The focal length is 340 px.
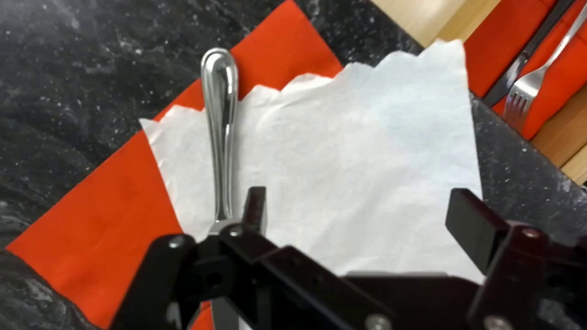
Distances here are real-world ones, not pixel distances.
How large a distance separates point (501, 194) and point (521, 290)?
16.0 centimetres

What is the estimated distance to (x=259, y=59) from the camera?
19.6cm

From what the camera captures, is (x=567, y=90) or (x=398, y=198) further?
(x=567, y=90)

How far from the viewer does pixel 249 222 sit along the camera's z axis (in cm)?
12.5

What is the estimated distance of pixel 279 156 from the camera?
0.691 ft

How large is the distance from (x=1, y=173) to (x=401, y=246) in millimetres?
267

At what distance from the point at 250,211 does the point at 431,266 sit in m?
0.160

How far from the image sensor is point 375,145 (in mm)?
208

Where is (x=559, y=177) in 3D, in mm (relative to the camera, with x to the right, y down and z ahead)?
(169, 7, 216)

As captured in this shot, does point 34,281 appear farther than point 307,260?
Yes

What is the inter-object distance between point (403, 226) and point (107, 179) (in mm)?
196

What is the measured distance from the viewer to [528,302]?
0.076 metres

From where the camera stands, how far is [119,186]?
21.8 centimetres

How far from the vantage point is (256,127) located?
20.6 cm

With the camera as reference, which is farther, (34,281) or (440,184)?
(34,281)

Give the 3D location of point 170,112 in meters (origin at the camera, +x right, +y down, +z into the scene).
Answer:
(-0.075, -0.032, 0.203)

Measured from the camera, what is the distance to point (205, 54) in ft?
0.630
